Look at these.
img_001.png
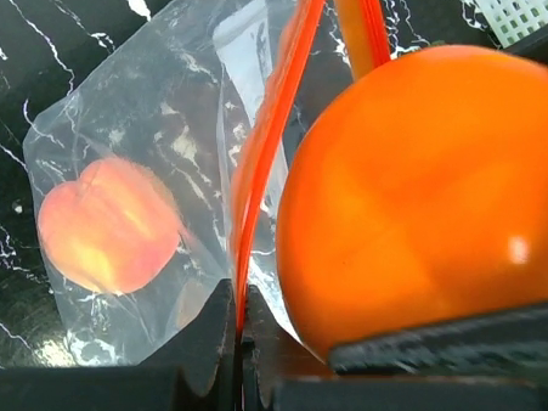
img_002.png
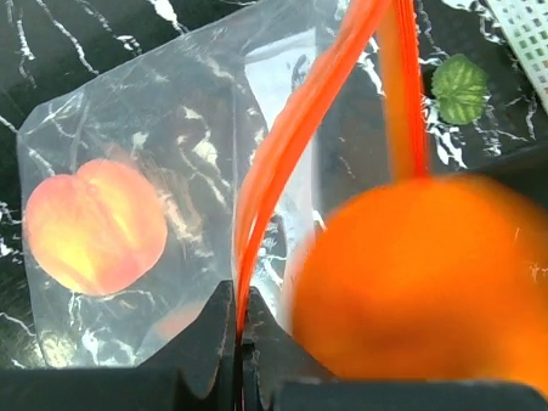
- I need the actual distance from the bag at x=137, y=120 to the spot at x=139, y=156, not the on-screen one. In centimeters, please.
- ~2.5 cm
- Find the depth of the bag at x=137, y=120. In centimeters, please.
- ~33.6 cm
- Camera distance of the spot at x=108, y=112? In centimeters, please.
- ~33.1 cm
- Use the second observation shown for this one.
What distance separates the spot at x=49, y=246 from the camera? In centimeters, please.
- ~31.5 cm
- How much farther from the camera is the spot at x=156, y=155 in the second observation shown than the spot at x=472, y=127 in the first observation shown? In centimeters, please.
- 24.1 cm
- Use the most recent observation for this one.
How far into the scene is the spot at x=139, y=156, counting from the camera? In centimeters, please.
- ~33.4 cm
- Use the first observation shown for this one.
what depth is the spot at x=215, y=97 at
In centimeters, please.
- ~34.9 cm
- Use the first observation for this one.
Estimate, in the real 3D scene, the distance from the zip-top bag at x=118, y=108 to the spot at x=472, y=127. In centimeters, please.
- ~28.5 cm
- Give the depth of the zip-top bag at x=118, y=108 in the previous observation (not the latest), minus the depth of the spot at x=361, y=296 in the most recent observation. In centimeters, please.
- 21.5 cm
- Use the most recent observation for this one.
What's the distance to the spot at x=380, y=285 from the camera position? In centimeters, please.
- ~11.8 cm
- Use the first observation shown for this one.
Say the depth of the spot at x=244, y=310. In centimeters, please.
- ~11.4 cm
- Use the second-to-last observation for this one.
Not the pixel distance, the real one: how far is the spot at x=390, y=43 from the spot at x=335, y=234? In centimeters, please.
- ~32.5 cm
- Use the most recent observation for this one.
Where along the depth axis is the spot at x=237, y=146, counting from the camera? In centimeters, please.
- ~35.1 cm
